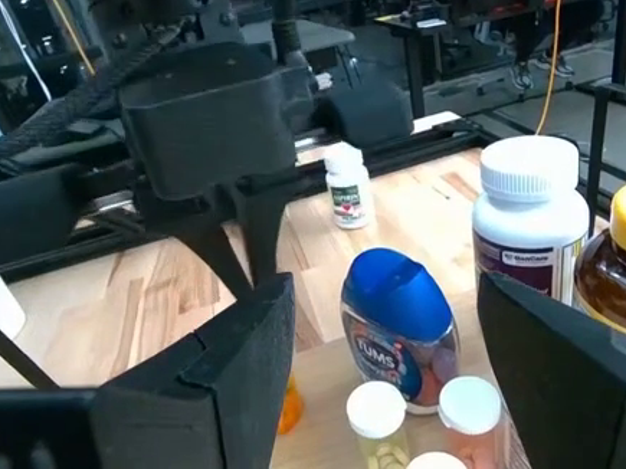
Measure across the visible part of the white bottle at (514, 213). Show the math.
Real size ≈ 6.0 cm
Endpoints: (474, 207), (589, 225)
Apparent size = √((589 - 474)² + (225 - 207)²) = 116 px
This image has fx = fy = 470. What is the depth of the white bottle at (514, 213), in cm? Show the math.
Distance = focal length · real size / apparent size = 470 · 6.0 / 116 = 24.3 cm
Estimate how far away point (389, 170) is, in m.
0.670
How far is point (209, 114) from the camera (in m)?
0.137
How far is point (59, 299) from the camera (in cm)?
52.3
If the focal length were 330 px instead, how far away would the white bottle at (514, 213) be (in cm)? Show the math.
Distance = focal length · real size / apparent size = 330 · 6.0 / 116 = 17.1 cm
